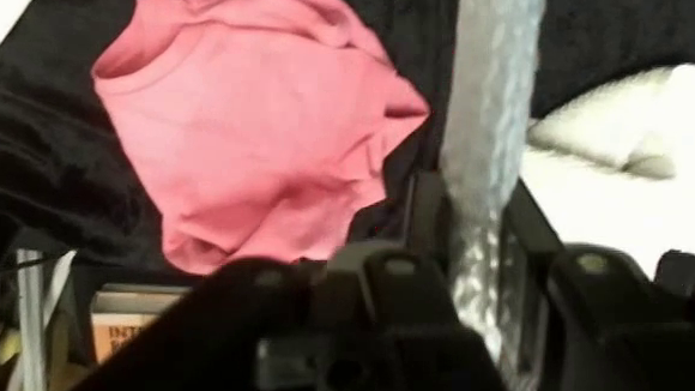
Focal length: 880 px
Tell me which of the point at (508, 66) and the point at (139, 222) sits nearer to the lens. Tell me briefly.
=> Going with the point at (508, 66).
Is the point at (380, 218) more remote from the camera than the point at (352, 19)? Return a boolean.
=> True
checking depth order, the point at (415, 31) or the point at (418, 284) nearer the camera? Tell me briefly.
=> The point at (418, 284) is in front.
Given 18 inches, is the point at (657, 244) nearer the camera than that? Return a boolean.
=> False
Length of the straight line joining the point at (508, 66) and the point at (415, 31)? Tell me briefly.
=> The distance is about 16.6 inches.
